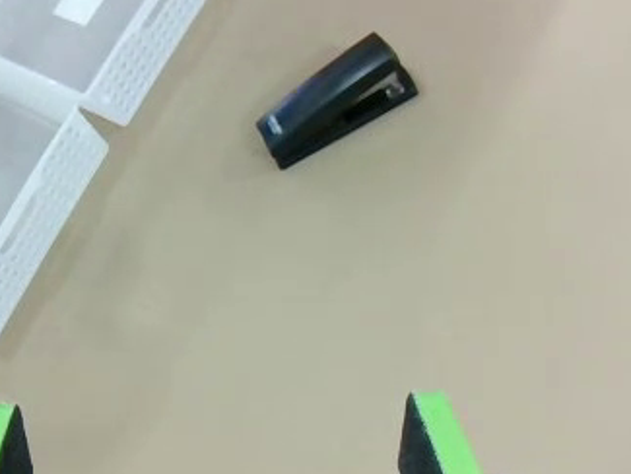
**Depth of the stapler near [340, 98] from the viewer, in cm? Round it. Write numbers in words.**
Forty-nine centimetres

**Distance of the spot at [544, 201] from the lens, in cm? Round it. Write numbers in words.**
Forty-seven centimetres

**What's the distance from my viewpoint to the spot at [51, 360], in cm? Round it. Write numbers in words.**
Fifty-three centimetres

**Distance of the spot at [503, 373] relative to the stapler near [340, 98], in cm? Round it. Write numbers in words.**
Twenty-two centimetres

**So how far away from us is the spot at [338, 63] in this picture, in cm? Round it. Write numbers in words.**
Forty-eight centimetres

**what depth is the spot at [503, 373] at
Report lengths in cm. Round it. Write numbers in words.**
Forty-five centimetres

**What's the range from the camera to the spot at [325, 445], in cm? Round it. Write numbers in words.**
Forty-six centimetres

**What's the range from the camera to the spot at [602, 280], in cm? Round it. Write numbers in words.**
Forty-five centimetres

